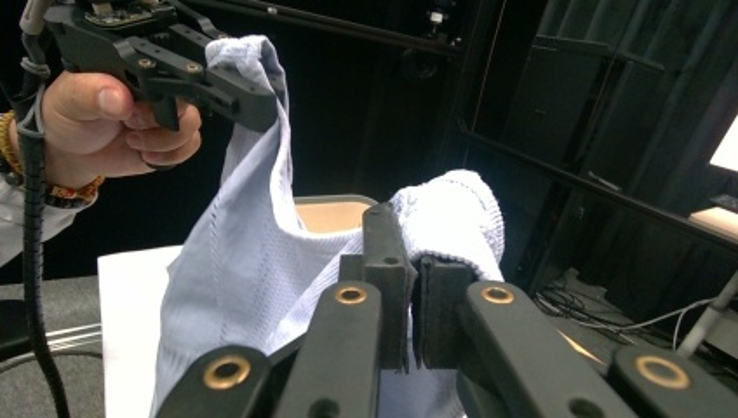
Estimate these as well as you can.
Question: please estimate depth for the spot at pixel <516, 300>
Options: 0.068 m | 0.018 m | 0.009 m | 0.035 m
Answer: 0.068 m

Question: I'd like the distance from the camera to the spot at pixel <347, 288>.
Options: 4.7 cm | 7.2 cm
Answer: 7.2 cm

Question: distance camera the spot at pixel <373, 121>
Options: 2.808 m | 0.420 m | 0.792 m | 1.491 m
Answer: 1.491 m

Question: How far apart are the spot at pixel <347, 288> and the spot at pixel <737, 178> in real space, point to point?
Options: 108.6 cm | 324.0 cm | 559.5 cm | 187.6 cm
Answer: 187.6 cm

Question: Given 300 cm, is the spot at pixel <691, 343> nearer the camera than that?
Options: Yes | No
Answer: Yes

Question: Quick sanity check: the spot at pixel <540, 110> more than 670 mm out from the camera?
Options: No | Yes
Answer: Yes

